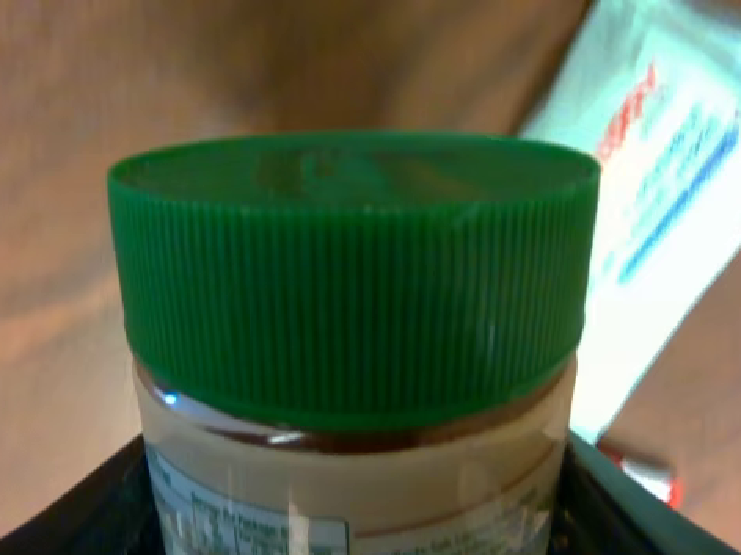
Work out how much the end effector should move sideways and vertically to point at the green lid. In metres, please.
right: 0.001 and up: 0.051
